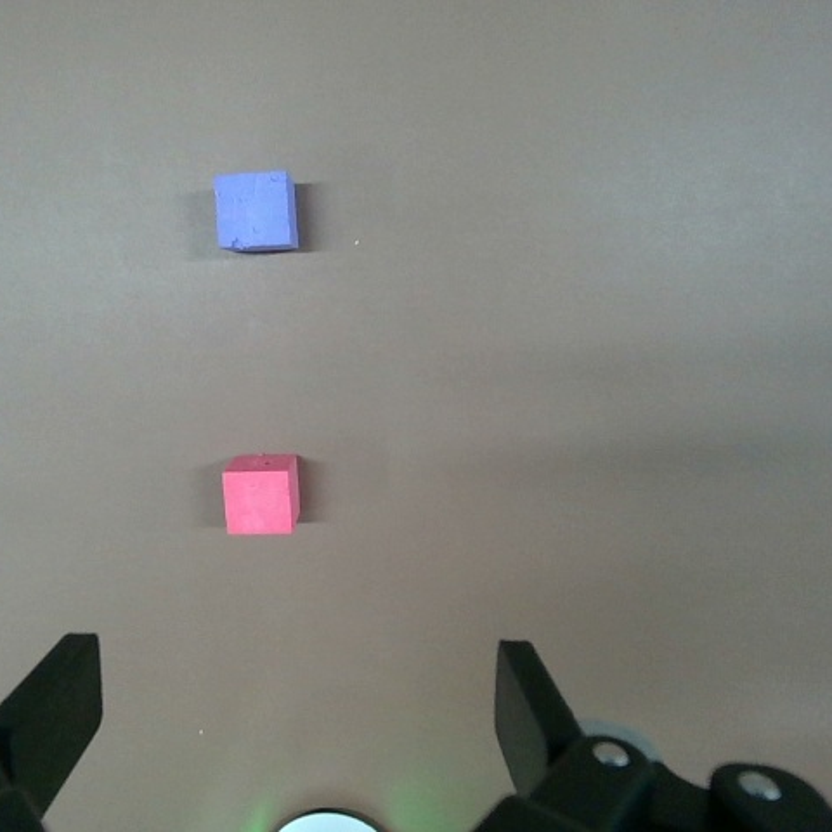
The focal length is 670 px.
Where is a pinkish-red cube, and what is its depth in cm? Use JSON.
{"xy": [260, 481], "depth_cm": 59.5}
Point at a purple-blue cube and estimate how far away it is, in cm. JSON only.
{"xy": [257, 212], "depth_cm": 55.2}
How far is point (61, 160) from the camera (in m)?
0.606
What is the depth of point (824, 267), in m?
0.593
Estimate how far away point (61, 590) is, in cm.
68.9
